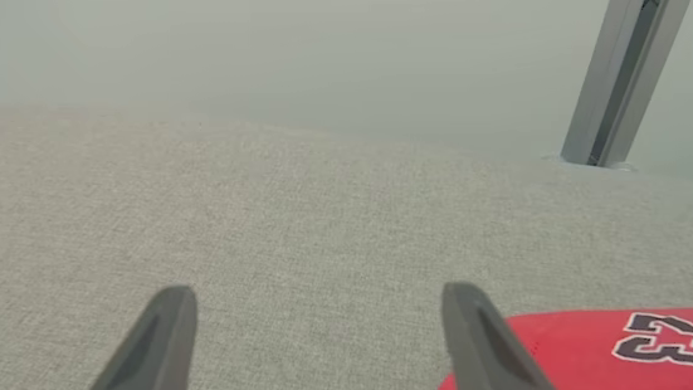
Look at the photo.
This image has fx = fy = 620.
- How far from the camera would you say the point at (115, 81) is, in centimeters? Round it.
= 75
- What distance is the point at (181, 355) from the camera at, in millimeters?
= 91
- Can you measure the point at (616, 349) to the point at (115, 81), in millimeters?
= 687
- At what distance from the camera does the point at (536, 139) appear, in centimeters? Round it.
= 69
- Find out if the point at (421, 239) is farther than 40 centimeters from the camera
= no
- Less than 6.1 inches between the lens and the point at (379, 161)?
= no
